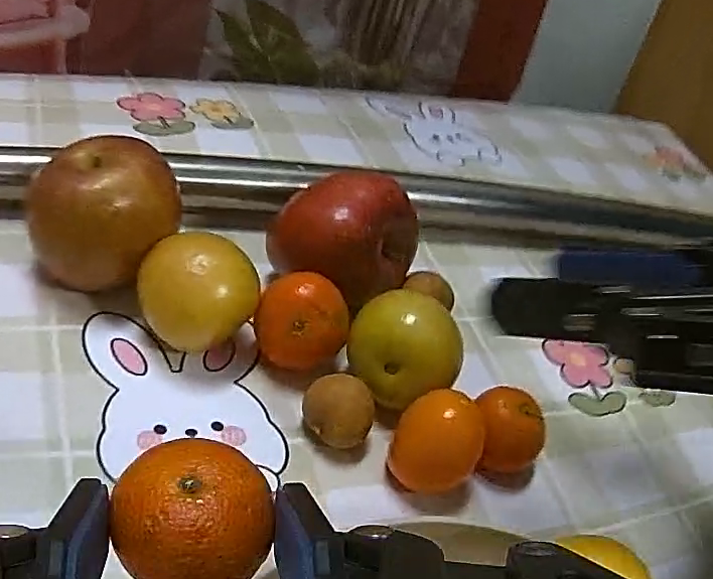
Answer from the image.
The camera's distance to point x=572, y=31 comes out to 1.056 m.
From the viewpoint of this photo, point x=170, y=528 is 0.131 m away.
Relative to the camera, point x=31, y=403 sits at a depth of 0.251 m.
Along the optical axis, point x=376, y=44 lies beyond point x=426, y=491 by 0.471 m.
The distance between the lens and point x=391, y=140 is 0.483 m.
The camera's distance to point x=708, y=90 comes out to 0.671 m.
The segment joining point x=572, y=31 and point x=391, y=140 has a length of 0.711 m.
